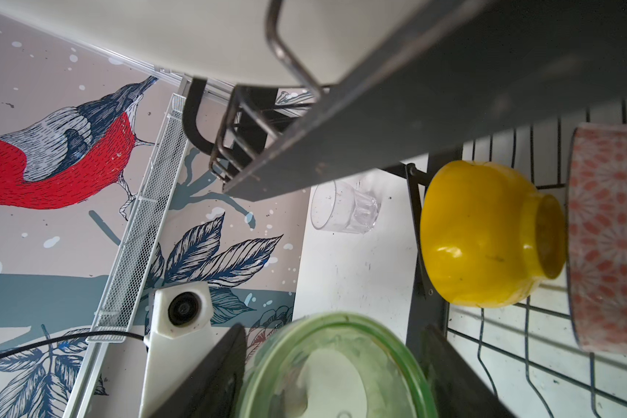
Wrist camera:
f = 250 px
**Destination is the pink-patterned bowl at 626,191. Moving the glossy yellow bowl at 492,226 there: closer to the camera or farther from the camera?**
closer

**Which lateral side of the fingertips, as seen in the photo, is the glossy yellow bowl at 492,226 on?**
right

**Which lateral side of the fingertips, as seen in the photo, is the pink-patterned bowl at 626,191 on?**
right

